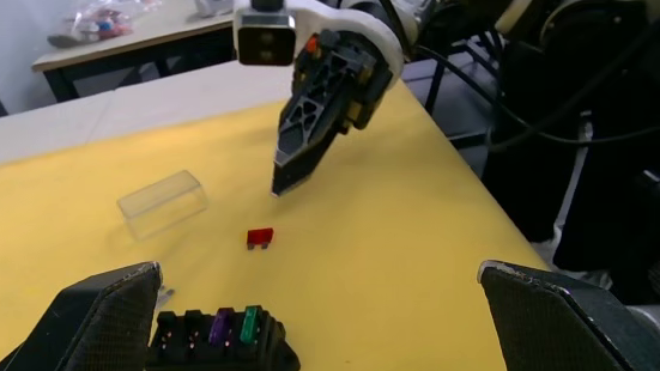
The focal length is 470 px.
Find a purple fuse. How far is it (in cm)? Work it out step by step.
Position in the image: (222, 324)
Endpoints: (217, 344), (225, 307)
Size in pixels = √((225 - 217)² + (344 - 307)²) = 38 px
True size ≈ 1.9 cm
Depth = focal length × true size / size in pixels = 470 × 1.9 / 38 = 23.5 cm
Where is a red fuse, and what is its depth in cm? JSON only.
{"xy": [261, 238], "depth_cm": 31.3}
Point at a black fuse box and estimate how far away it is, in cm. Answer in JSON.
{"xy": [226, 362], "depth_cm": 20.8}
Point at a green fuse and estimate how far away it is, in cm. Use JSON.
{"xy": [248, 336], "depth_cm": 21.0}
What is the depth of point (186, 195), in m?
0.389
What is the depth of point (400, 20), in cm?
29.9
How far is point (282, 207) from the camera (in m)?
0.339
